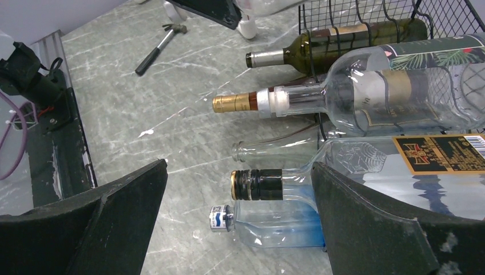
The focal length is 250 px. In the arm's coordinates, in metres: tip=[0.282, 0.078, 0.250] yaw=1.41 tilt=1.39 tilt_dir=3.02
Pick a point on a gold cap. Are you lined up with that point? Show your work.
Gold cap: at (234, 102)
Where the gripper would land if it went straight down: (275, 231)
Error right in the image ≈ -0.051 m
Error up in the image ≈ 0.191 m
Image right, in the arm's axes = (cos(yaw), sin(yaw)) = (cos(1.41), sin(1.41)) = (0.160, 0.987)
Image up, in the arm's axes = (-sin(yaw), cos(yaw)) = (-0.987, 0.160)
Move = error right × image right + error up × image up = -0.051 × (0.160, 0.987) + 0.191 × (-0.987, 0.160) = (-0.197, -0.020) m
Target = tip + move = (0.282, 0.078) + (-0.197, -0.020) = (0.085, 0.058) m
Length of the move = √((-0.197)² + (-0.020)²) = 0.198 m
Lined up (within 0.02 m)? 0.198 ≥ 0.02, so no
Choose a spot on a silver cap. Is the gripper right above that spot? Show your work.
Silver cap: at (219, 211)
Where the gripper would land if it went straight down: (275, 231)
Error right in the image ≈ -0.064 m
Error up in the image ≈ 0.015 m
Image right, in the arm's axes = (cos(yaw), sin(yaw)) = (cos(1.41), sin(1.41)) = (0.160, 0.987)
Image up, in the arm's axes = (-sin(yaw), cos(yaw)) = (-0.987, 0.160)
Move = error right × image right + error up × image up = -0.064 × (0.160, 0.987) + 0.015 × (-0.987, 0.160) = (-0.025, -0.061) m
Target = tip + move = (0.282, 0.078) + (-0.025, -0.061) = (0.257, 0.017) m
Length of the move = √((-0.025)² + (-0.061)²) = 0.066 m
Lined up (within 0.02 m)? 0.066 ≥ 0.02, so no
